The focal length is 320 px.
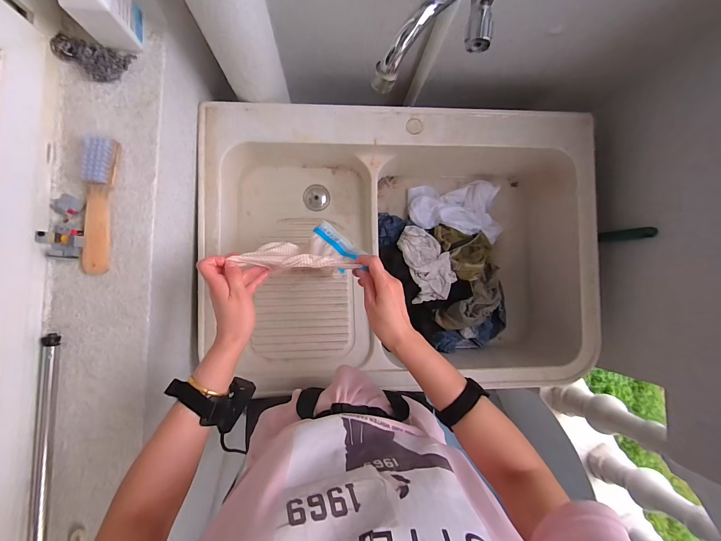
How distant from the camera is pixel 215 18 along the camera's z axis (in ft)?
1.459

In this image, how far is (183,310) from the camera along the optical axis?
61.3cm

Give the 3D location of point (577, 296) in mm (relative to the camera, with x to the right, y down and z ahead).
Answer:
(478, 57, 705)

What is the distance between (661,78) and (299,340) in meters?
0.954

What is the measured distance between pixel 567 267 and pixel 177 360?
0.844m

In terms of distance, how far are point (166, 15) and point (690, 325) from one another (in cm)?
105.8

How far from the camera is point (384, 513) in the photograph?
24.7 centimetres

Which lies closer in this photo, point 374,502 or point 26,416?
point 374,502

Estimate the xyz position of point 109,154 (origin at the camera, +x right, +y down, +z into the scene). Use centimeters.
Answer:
(-37.5, -17.4, 47.9)

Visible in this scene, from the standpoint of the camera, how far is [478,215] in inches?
32.93

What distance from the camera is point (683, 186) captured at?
62.7cm

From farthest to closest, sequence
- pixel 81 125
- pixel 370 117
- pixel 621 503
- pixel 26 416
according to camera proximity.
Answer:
pixel 621 503
pixel 370 117
pixel 81 125
pixel 26 416

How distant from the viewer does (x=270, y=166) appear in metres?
0.752

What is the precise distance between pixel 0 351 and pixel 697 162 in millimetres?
1145

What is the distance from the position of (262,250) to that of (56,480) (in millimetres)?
448

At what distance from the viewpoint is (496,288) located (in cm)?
78.5

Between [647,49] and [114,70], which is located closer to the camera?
[114,70]

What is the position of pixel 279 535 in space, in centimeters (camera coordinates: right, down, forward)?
(-5.9, 19.5, 23.6)

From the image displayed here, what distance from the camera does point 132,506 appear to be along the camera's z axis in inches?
12.86

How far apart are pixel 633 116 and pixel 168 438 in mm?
1094

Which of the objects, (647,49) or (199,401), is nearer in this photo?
(199,401)

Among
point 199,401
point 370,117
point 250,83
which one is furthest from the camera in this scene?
point 370,117

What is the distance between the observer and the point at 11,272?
41.6cm
